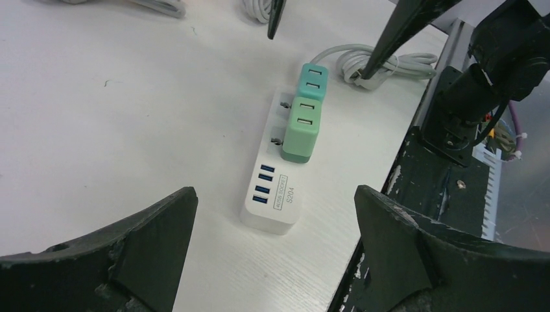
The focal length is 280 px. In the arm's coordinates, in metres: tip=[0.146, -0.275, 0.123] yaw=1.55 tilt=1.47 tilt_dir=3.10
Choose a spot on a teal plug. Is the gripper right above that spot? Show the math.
Teal plug: at (314, 76)
Going straight down, the gripper lands at: (248, 250)
Gap right in the picture ≈ 0.043 m
Gap up in the picture ≈ 0.141 m
Picture right, in the arm's axes = (cos(yaw), sin(yaw)) = (cos(1.55), sin(1.55)) = (0.021, 1.000)
Picture up, in the arm's axes = (-sin(yaw), cos(yaw)) = (-1.000, 0.021)
Move = gap right × picture right + gap up × picture up = 0.043 × (0.021, 1.000) + 0.141 × (-1.000, 0.021) = (-0.140, 0.046) m
New position = tip + move = (0.146, -0.275) + (-0.140, 0.046) = (0.006, -0.229) m
Distance to move = √((-0.140)² + 0.046²) = 0.147 m
Lined up (within 0.02 m)? 0.147 ≥ 0.02, so no
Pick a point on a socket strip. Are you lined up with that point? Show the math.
Socket strip: at (270, 211)
Going straight down, the gripper lands at: (248, 250)
Gap right in the picture ≈ 0.013 m
Gap up in the picture ≈ 0.025 m
Picture right, in the arm's axes = (cos(yaw), sin(yaw)) = (cos(1.55), sin(1.55)) = (0.021, 1.000)
Picture up, in the arm's axes = (-sin(yaw), cos(yaw)) = (-1.000, 0.021)
Move = gap right × picture right + gap up × picture up = 0.013 × (0.021, 1.000) + 0.025 × (-1.000, 0.021) = (-0.025, 0.014) m
New position = tip + move = (0.146, -0.275) + (-0.025, 0.014) = (0.121, -0.261) m
Distance to move = √((-0.025)² + 0.014²) = 0.029 m
Lined up (within 0.02 m)? 0.029 ≥ 0.02, so no
